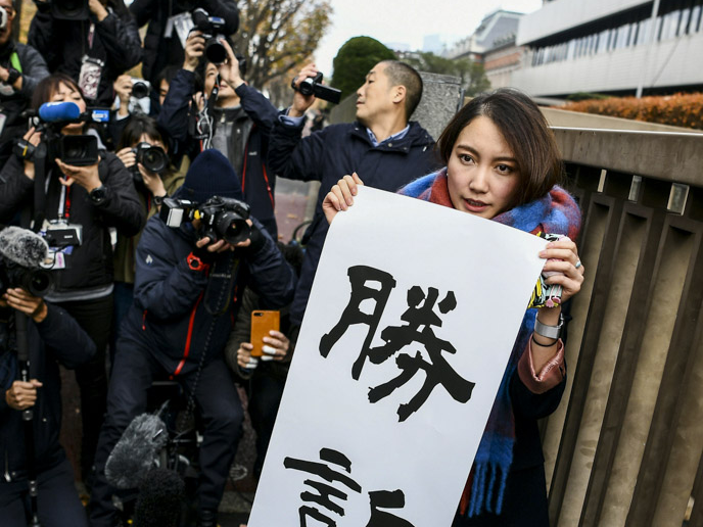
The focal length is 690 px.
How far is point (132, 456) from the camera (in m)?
2.850
